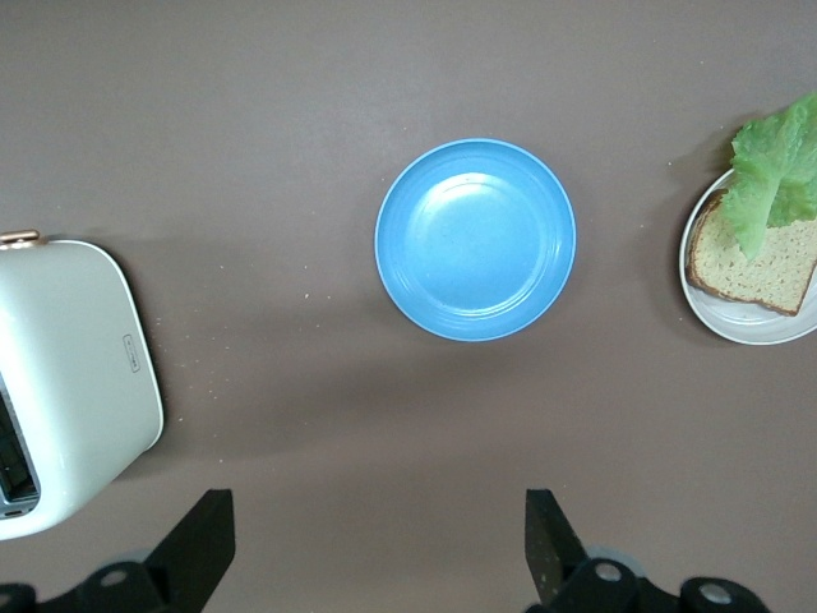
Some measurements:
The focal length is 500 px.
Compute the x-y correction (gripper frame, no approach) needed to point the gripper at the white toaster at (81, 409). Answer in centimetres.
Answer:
The gripper should go 25.9 cm left and 3.7 cm down.
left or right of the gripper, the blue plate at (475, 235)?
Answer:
Right!
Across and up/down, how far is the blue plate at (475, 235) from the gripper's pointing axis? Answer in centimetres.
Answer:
Aligning the claw with the blue plate at (475, 235) in the gripper's own frame takes 7.3 cm right and 10.9 cm up.
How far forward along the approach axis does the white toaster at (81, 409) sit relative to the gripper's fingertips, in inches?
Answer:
About 9.1 in along the axis.
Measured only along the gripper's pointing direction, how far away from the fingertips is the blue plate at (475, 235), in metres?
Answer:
0.348 m from the fingertips.
